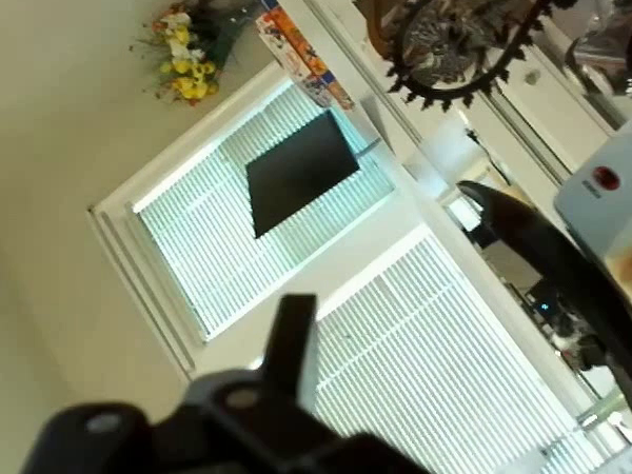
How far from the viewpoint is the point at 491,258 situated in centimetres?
239.2

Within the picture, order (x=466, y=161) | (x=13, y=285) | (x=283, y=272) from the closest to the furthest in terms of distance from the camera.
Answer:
(x=466, y=161) < (x=283, y=272) < (x=13, y=285)

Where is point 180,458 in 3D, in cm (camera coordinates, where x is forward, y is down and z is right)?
(11.3, 3.2, -1.9)

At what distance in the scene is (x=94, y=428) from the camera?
108 millimetres

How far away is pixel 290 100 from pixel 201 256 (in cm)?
64.1

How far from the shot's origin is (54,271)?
2.935 meters

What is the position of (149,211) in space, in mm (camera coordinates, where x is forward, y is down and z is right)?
(2877, -94, -604)

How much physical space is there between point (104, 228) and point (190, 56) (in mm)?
706

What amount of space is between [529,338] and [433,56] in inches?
67.60

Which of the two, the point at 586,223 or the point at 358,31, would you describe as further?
the point at 358,31

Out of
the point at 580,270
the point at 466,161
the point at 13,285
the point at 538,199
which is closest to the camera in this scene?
the point at 580,270

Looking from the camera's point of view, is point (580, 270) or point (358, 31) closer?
point (580, 270)

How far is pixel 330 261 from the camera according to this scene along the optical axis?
2573 millimetres

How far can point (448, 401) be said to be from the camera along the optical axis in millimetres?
2331

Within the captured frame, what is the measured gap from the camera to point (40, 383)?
2.688 metres

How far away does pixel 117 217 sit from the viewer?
2894 mm

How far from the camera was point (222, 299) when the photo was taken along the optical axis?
267.6 cm

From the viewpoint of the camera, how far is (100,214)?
290.3cm

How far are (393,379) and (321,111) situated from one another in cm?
94.9

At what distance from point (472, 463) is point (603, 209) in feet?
6.778

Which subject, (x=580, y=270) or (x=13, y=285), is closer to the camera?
(x=580, y=270)

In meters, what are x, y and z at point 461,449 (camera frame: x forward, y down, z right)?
(2.282, 0.636, 0.438)

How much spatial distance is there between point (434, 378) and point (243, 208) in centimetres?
90.0
